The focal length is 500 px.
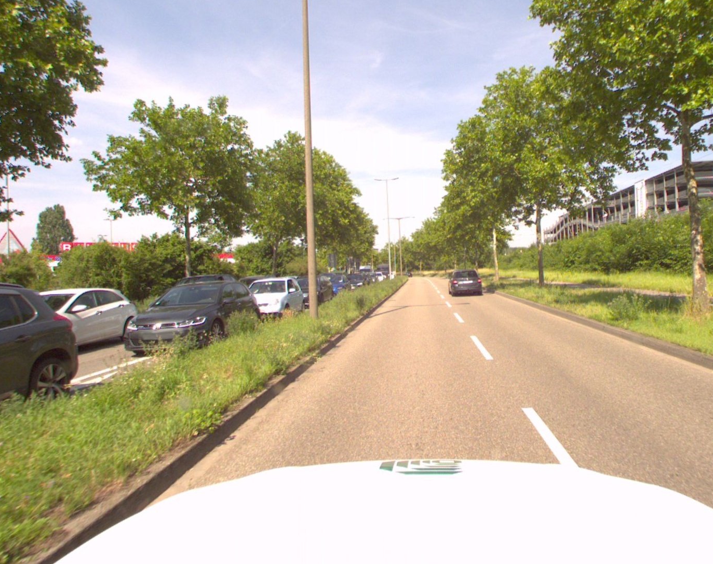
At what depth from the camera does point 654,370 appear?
6.55 m

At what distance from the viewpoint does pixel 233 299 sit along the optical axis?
38.9 feet

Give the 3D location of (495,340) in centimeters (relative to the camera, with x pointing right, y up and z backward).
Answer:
(285, -117, -999)

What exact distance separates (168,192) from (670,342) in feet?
71.0

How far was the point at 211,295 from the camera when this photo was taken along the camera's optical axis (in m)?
13.6

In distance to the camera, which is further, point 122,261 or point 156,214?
point 122,261

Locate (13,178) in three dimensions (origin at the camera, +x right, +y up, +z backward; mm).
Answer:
(-9772, 2988, -15757)

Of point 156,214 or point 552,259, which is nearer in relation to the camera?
point 156,214

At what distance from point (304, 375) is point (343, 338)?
396 cm

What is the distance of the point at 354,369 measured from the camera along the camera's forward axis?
780 centimetres

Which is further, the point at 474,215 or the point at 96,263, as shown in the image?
the point at 474,215

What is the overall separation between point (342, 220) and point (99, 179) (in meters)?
28.9

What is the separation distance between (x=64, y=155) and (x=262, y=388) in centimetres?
1312

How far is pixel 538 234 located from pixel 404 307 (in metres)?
9.72

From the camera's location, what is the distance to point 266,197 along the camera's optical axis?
132 feet

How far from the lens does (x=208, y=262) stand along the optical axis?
42970mm

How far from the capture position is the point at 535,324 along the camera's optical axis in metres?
12.3

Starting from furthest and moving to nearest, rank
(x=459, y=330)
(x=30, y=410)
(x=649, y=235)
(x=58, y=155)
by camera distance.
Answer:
(x=649, y=235), (x=58, y=155), (x=459, y=330), (x=30, y=410)

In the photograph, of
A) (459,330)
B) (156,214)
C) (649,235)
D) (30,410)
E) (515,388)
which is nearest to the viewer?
(30,410)

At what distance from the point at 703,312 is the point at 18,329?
11.7 meters

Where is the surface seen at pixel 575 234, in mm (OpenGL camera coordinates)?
(29259, 6150, -63824)

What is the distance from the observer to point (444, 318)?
1477 centimetres

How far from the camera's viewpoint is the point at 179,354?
288 inches
